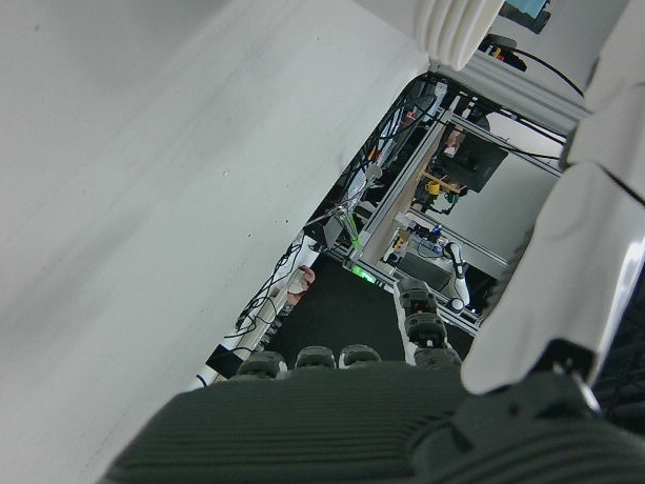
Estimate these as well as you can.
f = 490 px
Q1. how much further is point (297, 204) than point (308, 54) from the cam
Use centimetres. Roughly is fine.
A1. 20

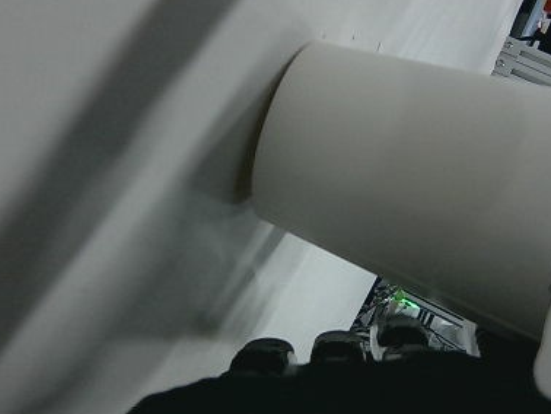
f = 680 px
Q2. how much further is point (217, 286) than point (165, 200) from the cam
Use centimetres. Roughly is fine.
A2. 6

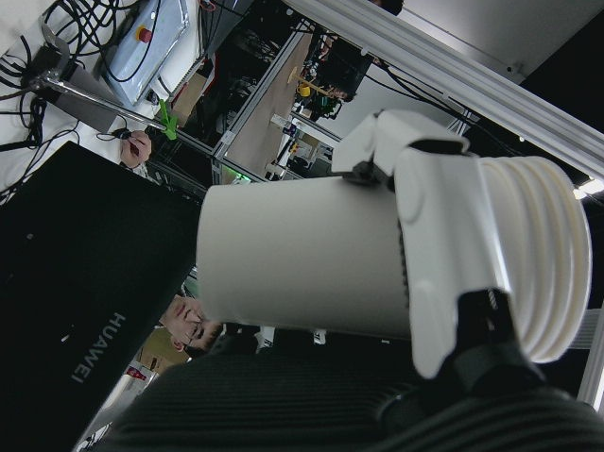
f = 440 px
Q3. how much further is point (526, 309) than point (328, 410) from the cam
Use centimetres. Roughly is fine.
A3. 3

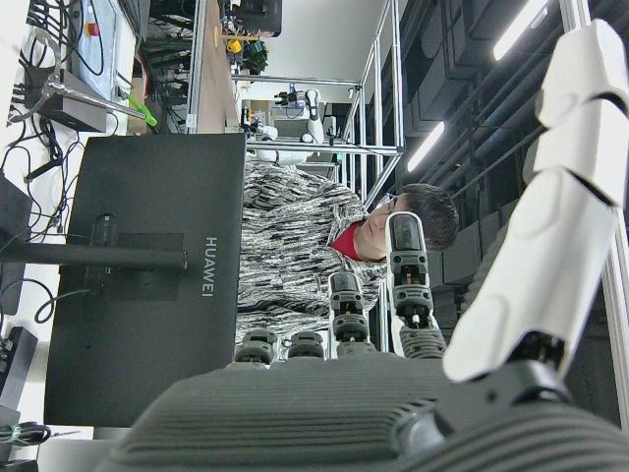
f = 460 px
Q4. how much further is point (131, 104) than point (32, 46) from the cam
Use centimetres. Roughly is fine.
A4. 62

